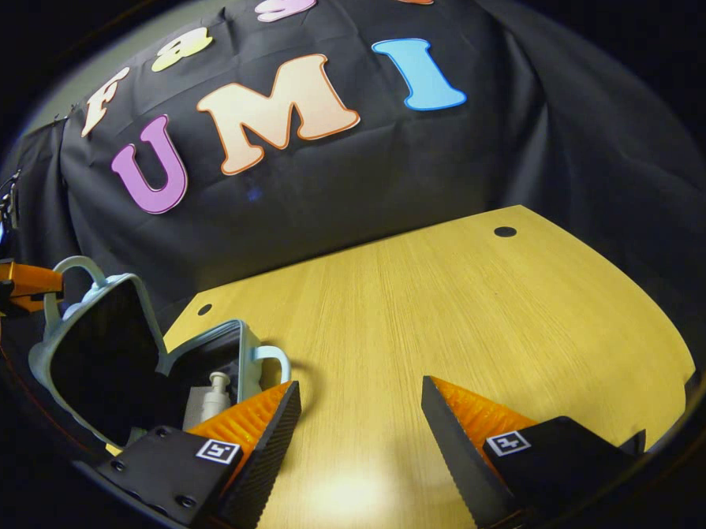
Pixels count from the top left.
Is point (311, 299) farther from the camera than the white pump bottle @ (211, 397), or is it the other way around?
point (311, 299)
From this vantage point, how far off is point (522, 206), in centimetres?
61.8 cm
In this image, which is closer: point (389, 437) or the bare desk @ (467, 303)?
point (389, 437)
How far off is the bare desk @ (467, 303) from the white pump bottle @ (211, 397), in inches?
19.0 in
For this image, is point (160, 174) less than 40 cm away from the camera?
no
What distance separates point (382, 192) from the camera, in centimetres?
62.6 cm
